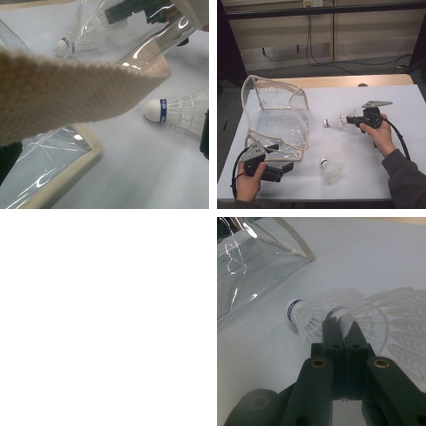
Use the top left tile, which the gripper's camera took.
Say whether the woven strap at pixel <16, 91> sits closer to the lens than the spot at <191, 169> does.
yes
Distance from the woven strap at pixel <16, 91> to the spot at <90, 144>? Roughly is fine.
15 cm
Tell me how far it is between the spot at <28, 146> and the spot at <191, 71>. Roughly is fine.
30 cm
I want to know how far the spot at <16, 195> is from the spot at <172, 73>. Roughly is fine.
29 cm
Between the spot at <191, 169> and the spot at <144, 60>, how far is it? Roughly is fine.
13 cm
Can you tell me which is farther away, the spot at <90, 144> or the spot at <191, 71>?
the spot at <191, 71>
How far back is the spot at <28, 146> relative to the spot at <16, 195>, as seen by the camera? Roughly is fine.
3 cm
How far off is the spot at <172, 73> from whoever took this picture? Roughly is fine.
32 cm
